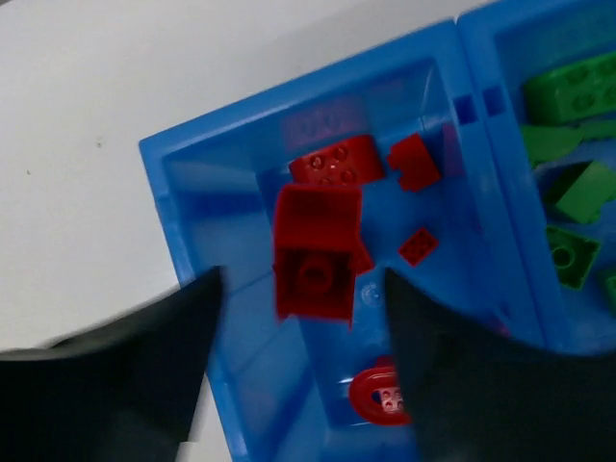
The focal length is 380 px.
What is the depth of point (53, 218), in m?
0.328
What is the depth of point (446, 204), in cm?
24.7
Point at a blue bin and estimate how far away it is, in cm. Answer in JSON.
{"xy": [516, 40], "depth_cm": 15.9}
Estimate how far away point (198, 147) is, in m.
0.181
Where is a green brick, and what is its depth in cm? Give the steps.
Position in the image: (574, 91)
Opposite edges: (566, 65), (581, 118)
Size in the image = √((581 − 566)² + (118 − 65)²) = 55 px
Actual size ≈ 3.1 cm
Distance = focal length × actual size ÷ size in the image = 380 × 3.1 ÷ 55 = 21.4 cm
